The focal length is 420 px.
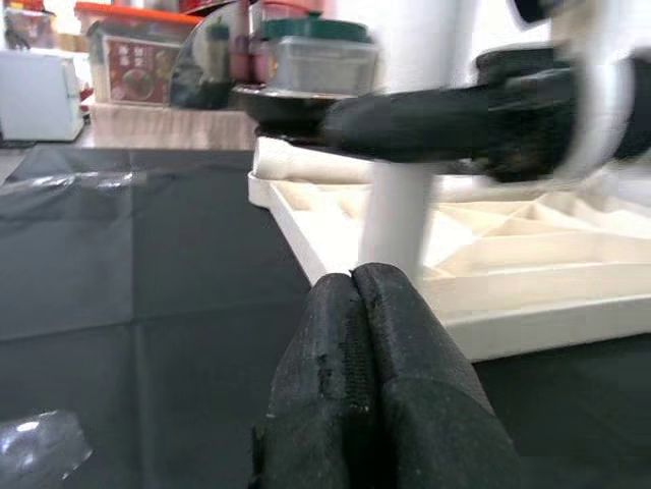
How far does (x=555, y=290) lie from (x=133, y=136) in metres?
1.188

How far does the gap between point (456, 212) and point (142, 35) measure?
107.0 centimetres

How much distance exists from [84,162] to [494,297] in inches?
22.05

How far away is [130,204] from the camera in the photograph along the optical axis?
0.443 metres

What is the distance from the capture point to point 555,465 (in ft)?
0.641

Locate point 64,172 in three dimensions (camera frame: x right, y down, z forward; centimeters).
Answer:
(-33.6, -8.8, 51.6)

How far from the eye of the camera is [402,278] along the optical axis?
0.088 meters

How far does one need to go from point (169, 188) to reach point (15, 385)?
326 millimetres

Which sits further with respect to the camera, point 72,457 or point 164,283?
point 164,283

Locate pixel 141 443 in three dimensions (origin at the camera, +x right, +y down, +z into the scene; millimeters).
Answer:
(-85, 89, 183)

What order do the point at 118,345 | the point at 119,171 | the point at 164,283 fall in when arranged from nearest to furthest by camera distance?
the point at 118,345 < the point at 164,283 < the point at 119,171

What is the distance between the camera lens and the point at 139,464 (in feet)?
0.572

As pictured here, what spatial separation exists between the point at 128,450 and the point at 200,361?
0.207 ft

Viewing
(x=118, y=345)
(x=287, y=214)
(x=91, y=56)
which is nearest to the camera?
(x=118, y=345)

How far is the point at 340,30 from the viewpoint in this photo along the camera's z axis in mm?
967

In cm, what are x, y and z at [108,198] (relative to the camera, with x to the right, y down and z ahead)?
(-24.5, -4.9, 45.0)

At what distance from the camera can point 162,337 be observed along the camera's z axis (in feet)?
0.824

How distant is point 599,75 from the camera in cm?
16.6

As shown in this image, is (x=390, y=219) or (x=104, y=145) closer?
(x=390, y=219)

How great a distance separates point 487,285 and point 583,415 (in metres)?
0.084

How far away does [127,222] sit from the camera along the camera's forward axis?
400mm

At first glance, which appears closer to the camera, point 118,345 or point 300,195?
point 118,345

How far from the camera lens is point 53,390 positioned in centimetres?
20.5
